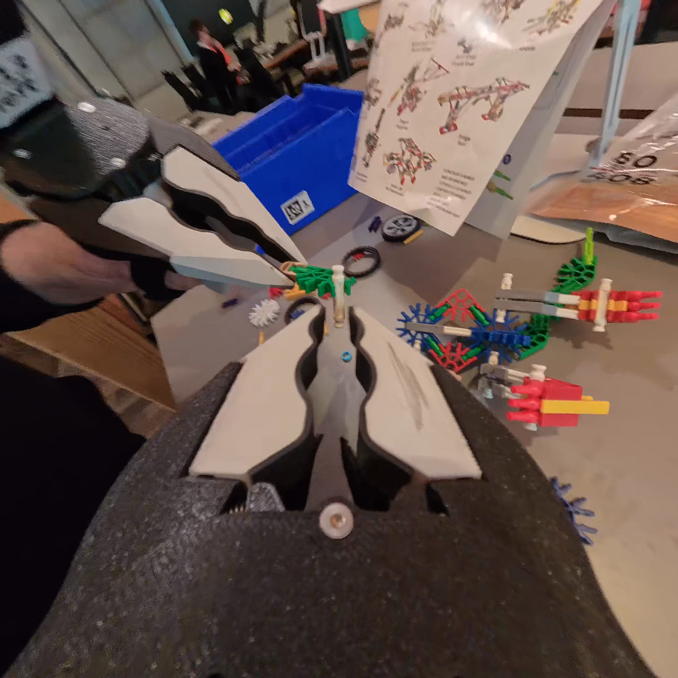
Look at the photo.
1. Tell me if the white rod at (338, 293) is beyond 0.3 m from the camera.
No.
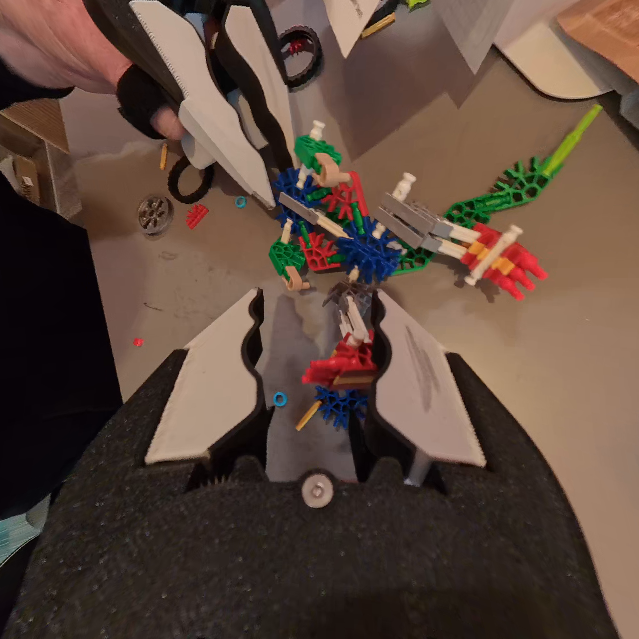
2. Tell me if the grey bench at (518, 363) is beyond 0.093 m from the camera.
Yes.
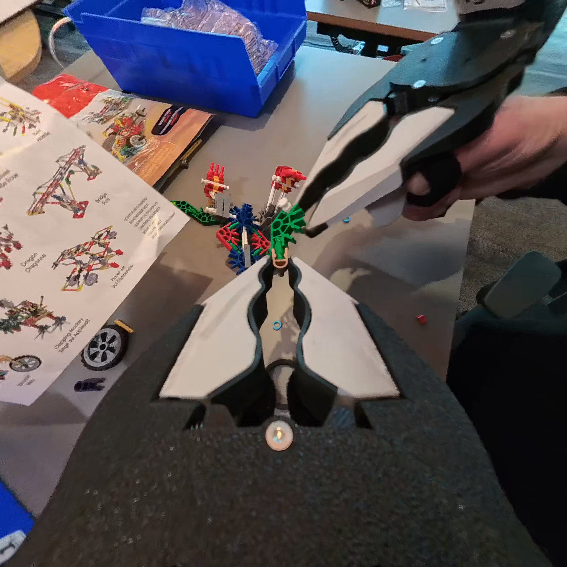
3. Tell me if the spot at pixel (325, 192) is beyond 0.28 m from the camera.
No.
